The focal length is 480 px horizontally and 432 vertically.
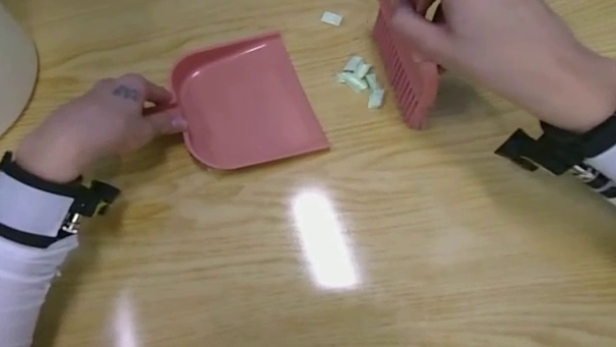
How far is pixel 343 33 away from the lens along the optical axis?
0.487 meters

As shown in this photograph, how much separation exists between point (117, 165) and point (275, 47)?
0.205 meters

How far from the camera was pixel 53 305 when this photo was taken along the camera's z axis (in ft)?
1.343

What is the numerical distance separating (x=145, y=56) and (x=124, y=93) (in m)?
0.144

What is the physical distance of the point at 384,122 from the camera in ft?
1.499

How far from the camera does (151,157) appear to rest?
44.9 cm

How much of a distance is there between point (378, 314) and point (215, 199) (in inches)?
6.50

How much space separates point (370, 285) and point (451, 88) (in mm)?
200

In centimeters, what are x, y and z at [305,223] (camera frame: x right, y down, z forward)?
(-0.4, 4.7, 43.0)

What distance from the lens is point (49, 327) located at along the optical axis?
40.1 centimetres

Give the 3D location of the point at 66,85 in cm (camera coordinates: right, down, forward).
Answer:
(-25.6, -10.1, 47.1)

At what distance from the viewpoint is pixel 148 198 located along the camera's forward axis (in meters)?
0.438

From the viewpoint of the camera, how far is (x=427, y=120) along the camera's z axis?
45.3 cm

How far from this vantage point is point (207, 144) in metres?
0.448

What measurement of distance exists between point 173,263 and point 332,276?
0.133 metres

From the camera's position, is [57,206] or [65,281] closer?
[57,206]

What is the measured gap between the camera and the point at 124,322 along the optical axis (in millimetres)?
402

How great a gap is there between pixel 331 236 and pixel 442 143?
0.436 feet

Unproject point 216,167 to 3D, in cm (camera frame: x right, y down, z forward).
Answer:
(-8.4, -0.5, 44.4)
